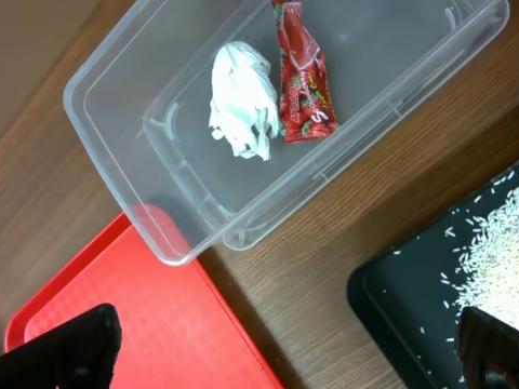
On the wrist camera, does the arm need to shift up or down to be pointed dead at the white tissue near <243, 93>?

up

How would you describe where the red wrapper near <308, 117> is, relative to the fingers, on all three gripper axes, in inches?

right 0.7 in / up 0.1 in / forward 9.4 in

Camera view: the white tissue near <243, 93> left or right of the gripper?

left

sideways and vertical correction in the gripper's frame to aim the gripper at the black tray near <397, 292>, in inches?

right 3.7 in / down 5.3 in

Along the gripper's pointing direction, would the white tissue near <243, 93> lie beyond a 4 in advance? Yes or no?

yes

